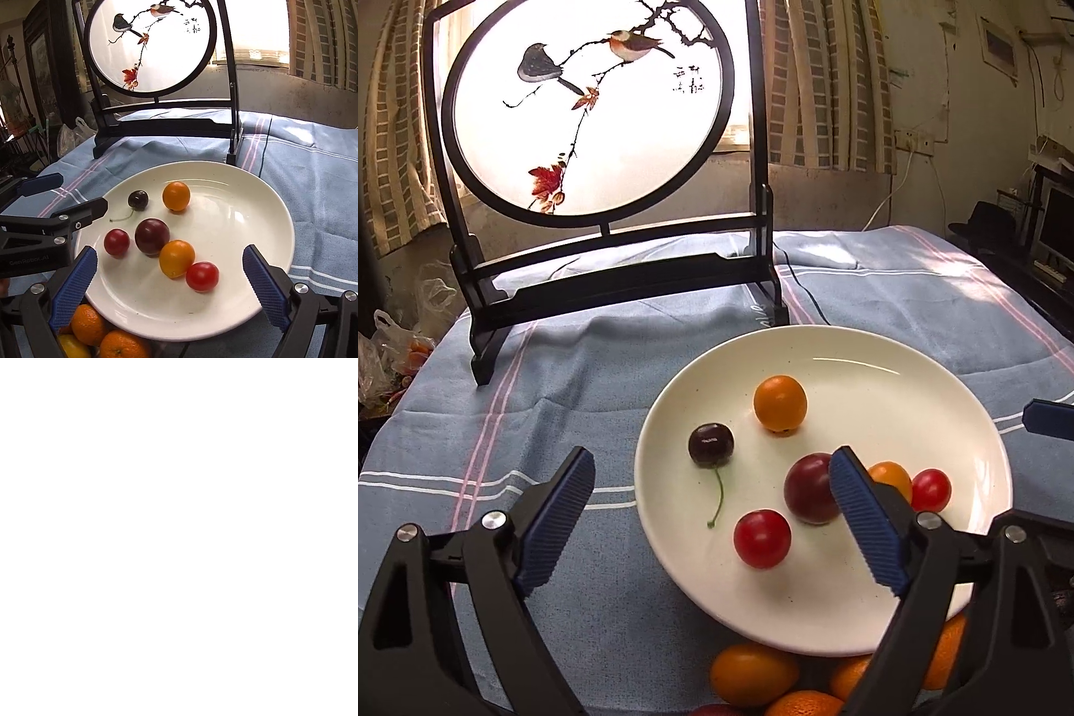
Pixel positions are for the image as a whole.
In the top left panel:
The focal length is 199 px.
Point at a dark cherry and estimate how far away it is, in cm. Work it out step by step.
Position in the image: (138, 199)
Opposite edges: (127, 200), (148, 200)
Apparent size = 148 - 127 = 21 px
Physical size ≈ 2.9 cm
Depth = focal length * physical size / apparent size = 199 * 2.9 / 21 = 27.5 cm
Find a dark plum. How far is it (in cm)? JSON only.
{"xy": [151, 236], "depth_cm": 20.6}
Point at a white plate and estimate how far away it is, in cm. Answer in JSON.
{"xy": [250, 199], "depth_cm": 25.2}
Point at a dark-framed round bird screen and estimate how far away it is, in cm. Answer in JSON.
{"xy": [151, 35], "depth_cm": 30.4}
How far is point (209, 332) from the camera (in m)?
0.121
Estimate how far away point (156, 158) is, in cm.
41.9
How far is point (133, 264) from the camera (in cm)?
21.7
